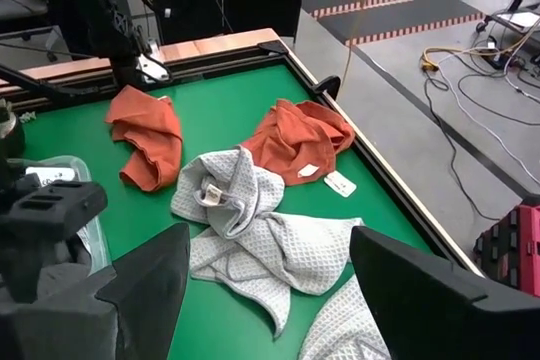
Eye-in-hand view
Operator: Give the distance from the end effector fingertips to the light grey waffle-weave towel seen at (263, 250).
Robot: about 13.8 in
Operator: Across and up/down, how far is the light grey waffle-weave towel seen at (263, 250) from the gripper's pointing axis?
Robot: right 0.7 in / down 7.5 in
